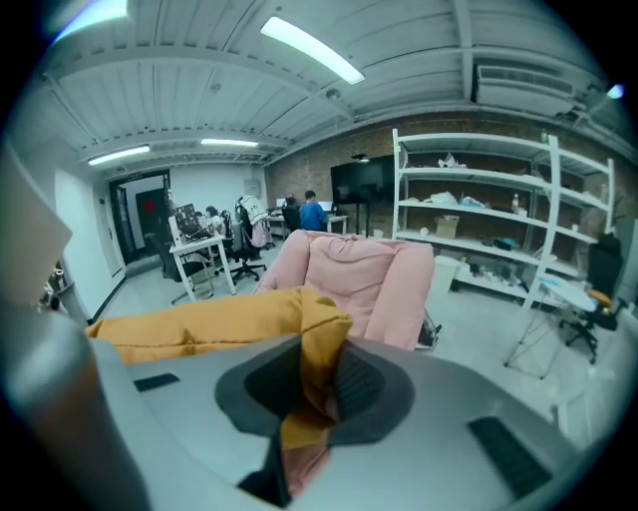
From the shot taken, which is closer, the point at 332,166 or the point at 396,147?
the point at 396,147

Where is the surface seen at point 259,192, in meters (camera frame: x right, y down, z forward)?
(-2.197, -2.434, 4.938)

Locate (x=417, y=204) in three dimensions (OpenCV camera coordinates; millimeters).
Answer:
(1246, -722, 1695)

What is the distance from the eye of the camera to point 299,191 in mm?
3866

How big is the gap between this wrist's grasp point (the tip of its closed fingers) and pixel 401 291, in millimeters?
388

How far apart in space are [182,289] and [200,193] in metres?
3.304

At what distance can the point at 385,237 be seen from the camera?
269.2 cm

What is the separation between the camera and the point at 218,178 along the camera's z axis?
3.844m

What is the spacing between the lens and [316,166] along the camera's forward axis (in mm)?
3255

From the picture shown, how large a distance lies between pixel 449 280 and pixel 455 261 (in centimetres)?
23.4

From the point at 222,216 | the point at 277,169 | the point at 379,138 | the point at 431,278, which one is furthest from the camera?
the point at 277,169

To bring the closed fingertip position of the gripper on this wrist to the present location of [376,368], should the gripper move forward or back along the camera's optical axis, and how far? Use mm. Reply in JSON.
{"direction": "back", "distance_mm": 49}

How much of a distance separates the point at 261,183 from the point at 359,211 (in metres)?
3.995

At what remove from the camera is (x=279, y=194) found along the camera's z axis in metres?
4.495

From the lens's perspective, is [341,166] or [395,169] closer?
[395,169]

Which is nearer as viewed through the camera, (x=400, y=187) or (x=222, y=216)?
(x=400, y=187)

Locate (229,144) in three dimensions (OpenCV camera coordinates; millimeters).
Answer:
(-2320, -2947, 2942)

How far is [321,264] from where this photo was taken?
65.2cm

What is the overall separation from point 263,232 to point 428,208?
253.2cm

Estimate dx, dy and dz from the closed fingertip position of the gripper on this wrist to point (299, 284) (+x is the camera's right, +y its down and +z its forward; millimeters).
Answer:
(-93, 65, 590)

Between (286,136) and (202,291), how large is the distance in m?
3.987

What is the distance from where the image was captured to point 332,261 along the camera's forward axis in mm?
625

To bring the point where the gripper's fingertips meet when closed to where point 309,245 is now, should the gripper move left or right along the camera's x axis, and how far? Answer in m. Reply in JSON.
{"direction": "left", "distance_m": 0.048}

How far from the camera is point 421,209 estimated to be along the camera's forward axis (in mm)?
2102

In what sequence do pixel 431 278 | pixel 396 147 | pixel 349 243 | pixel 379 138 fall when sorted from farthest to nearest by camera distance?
pixel 379 138
pixel 396 147
pixel 349 243
pixel 431 278

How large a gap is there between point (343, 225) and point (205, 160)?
4.223m

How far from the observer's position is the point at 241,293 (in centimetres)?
181.7
